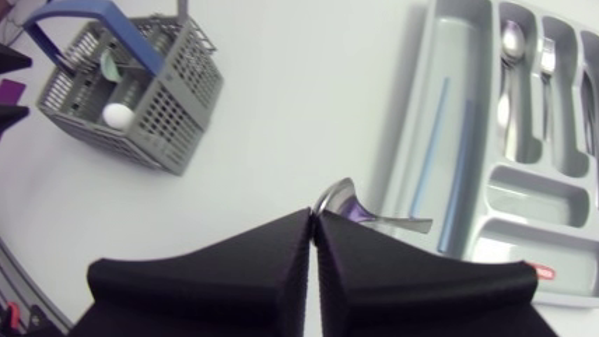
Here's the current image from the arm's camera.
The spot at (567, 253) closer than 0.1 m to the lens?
No.
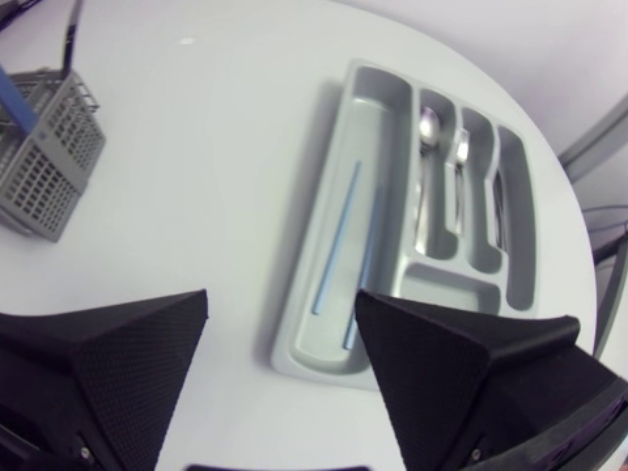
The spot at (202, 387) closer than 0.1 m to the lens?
No.
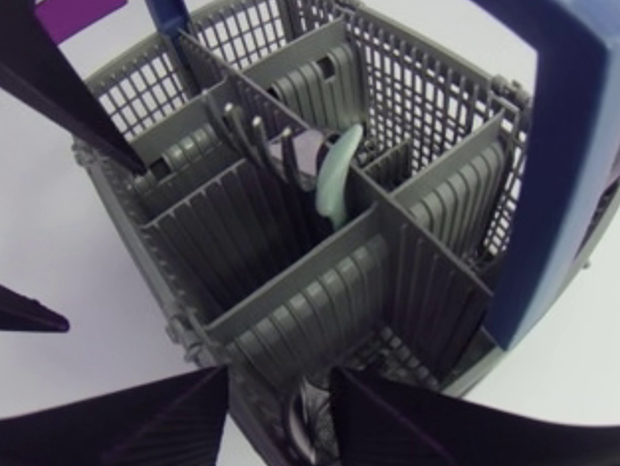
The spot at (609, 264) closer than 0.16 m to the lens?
No.
